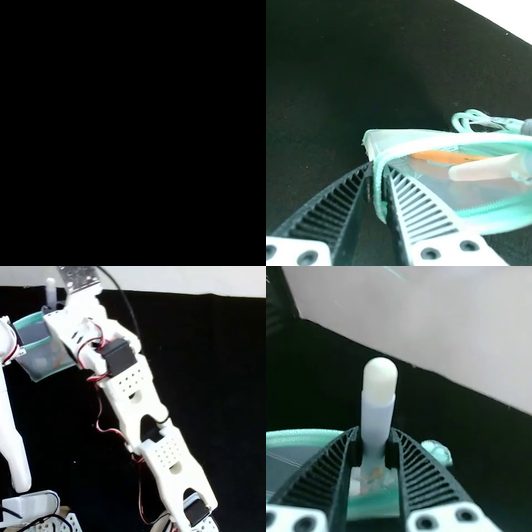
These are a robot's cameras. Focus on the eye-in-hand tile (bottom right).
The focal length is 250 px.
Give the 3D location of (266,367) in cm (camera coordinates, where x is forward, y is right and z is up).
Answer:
(52.6, -28.2, 6.8)

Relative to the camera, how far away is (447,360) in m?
0.478

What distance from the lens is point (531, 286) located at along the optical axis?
1.062 ft

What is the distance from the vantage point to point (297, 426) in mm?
416

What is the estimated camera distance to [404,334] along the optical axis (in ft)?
1.638

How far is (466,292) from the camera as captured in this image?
0.374 meters

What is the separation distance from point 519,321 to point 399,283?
202mm

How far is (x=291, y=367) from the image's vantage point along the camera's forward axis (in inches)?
20.64

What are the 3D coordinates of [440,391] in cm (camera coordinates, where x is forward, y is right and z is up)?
(46.4, 7.6, 1.3)

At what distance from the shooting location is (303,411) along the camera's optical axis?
1.436ft

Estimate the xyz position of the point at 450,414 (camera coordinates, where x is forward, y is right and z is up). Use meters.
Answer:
(0.428, 0.086, -0.026)

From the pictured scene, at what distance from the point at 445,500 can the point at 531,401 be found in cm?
39.9

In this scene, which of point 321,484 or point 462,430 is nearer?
point 321,484

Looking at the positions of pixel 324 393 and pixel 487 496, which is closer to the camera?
pixel 487 496

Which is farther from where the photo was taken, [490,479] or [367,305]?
[367,305]

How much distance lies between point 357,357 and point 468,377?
0.767 feet

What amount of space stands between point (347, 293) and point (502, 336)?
0.314m

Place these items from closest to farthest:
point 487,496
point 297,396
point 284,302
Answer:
point 487,496, point 297,396, point 284,302

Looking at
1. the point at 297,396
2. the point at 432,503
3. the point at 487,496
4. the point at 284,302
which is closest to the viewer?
the point at 432,503

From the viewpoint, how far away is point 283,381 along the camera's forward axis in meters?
0.494

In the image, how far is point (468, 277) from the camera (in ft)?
1.175

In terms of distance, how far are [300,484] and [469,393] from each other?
1.341 ft

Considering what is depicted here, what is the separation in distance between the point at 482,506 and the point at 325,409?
28.8 cm
